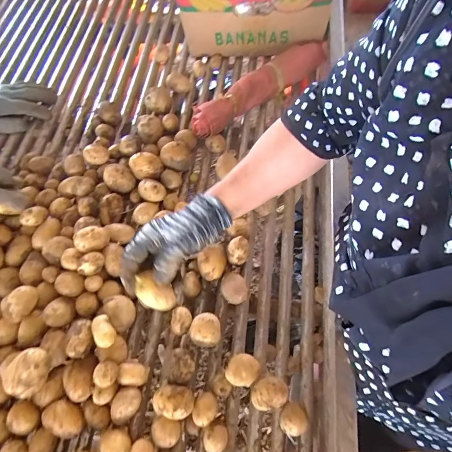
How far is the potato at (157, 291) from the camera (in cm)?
38.8
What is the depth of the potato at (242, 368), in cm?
42.1
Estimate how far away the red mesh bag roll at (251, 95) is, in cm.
59.9
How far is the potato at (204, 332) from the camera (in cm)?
45.0
